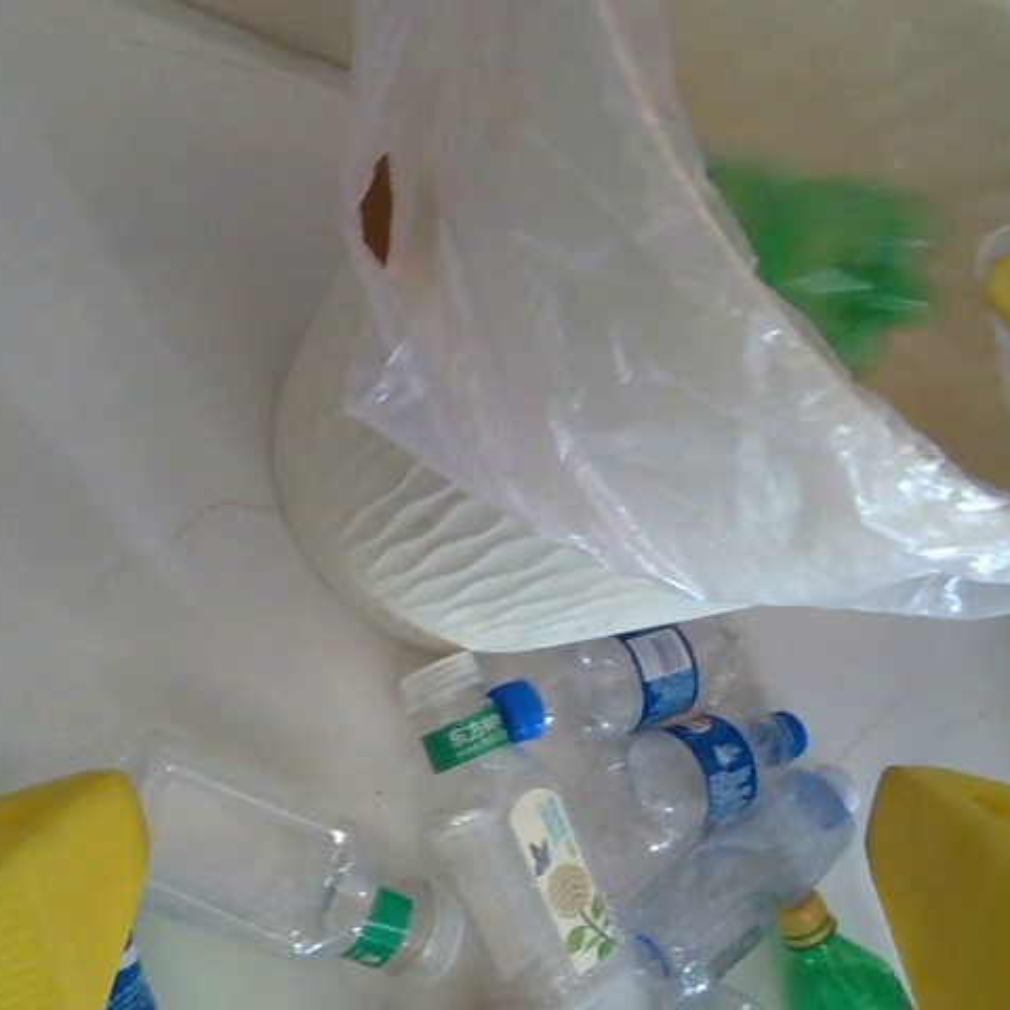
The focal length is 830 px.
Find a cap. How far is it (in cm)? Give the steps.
Position in the image: (520, 705)
Endpoints: (507, 681), (535, 738)
Size in the image = √((535 - 507)² + (738 - 681)²) = 64 px
Actual size ≈ 3.1 cm
Distance = focal length · actual size / size in the image = 830 · 3.1 / 64 = 40.2 cm
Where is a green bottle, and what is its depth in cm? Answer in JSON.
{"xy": [830, 973], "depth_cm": 44.9}
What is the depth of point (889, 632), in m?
0.634
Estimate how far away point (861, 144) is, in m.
0.365
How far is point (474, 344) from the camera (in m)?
0.210
